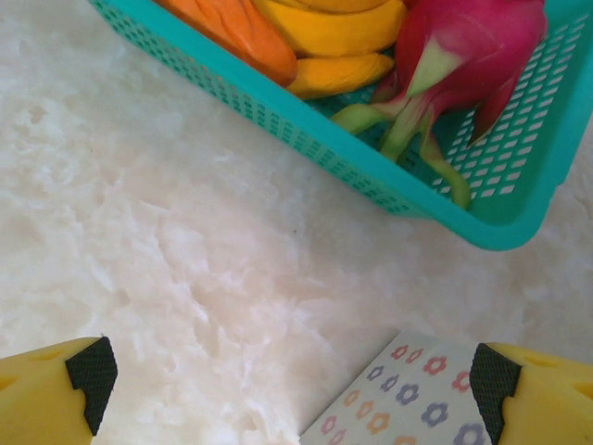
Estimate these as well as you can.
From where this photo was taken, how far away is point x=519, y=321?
Roughly 30.4 centimetres

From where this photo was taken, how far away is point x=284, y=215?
Roughly 28.2 centimetres

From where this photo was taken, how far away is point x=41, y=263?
Roughly 24.2 centimetres

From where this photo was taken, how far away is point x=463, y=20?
Roughly 23.0 centimetres

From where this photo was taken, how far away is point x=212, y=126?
Roughly 28.4 centimetres

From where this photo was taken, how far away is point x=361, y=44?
Roughly 28.5 centimetres

